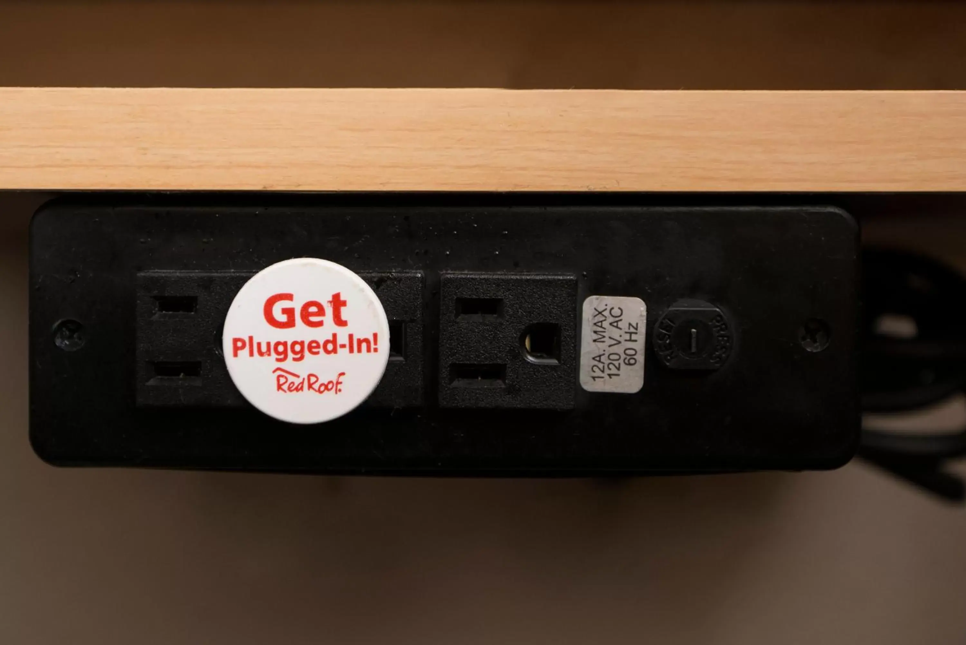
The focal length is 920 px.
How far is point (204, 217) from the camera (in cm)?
17.8
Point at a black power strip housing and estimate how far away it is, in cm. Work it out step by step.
Pixel: (447, 338)
Edge pixels: (30, 332), (853, 343)
Apparent size = sqrt((853 - 30)^2 + (343 - 332)^2) = 823 px
Physical size ≈ 15.9 cm
Distance from the camera = focal length * physical size / apparent size = 920 * 15.9 / 823 = 17.8 cm
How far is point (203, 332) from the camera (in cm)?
17.6
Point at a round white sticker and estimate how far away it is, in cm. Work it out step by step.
Pixel: (306, 341)
Edge pixels: (221, 344), (387, 335)
Apparent size = sqrt((387 - 221)^2 + (344 - 335)^2) = 166 px
Physical size ≈ 3.1 cm
Distance from the camera = focal length * physical size / apparent size = 920 * 3.1 / 166 = 17.2 cm
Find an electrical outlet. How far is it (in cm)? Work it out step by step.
Pixel: (507, 341)
Edge pixels: (440, 318), (576, 363)
Apparent size = sqrt((576 - 440)^2 + (363 - 318)^2) = 143 px
Physical size ≈ 2.7 cm
Distance from the camera = focal length * physical size / apparent size = 920 * 2.7 / 143 = 17.4 cm
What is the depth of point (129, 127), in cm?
16.8
